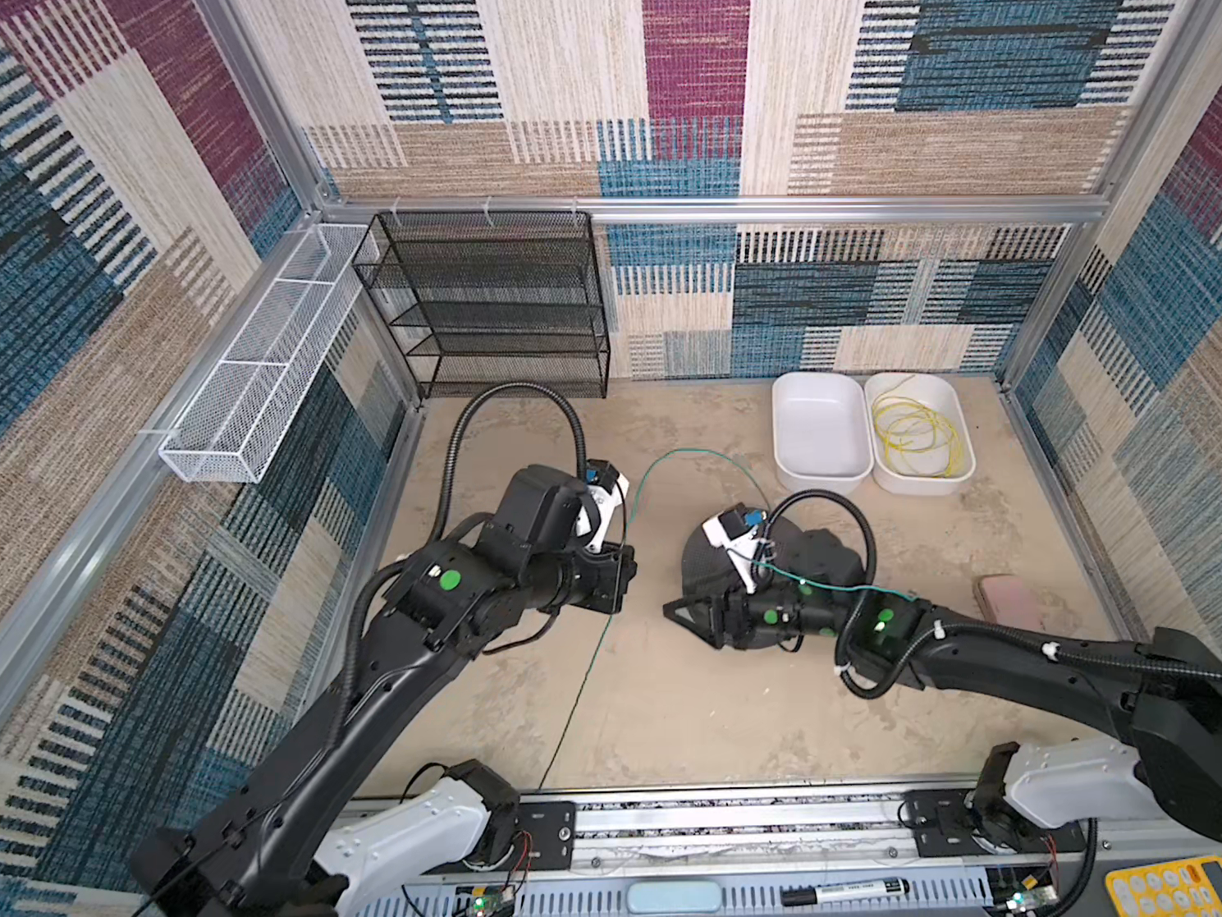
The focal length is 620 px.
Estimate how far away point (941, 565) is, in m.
0.988
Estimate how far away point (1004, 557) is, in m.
0.991
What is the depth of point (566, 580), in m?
0.566
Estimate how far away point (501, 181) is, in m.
0.949
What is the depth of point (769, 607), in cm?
66.6
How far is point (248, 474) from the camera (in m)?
0.653
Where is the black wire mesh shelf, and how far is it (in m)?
(475, 304), 1.127 m
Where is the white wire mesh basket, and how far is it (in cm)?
(218, 437), 70.3 cm
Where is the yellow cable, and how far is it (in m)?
(917, 440), 1.138 m
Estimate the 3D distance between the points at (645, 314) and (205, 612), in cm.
78.1
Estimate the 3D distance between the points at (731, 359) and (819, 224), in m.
0.324
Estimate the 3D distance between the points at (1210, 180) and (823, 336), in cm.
59.9
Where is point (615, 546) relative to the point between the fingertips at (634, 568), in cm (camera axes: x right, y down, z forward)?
-1.1, -4.1, -9.3
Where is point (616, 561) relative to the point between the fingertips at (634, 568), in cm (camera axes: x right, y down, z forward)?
-0.8, -2.7, -10.5
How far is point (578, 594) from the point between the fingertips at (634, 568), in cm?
12.6
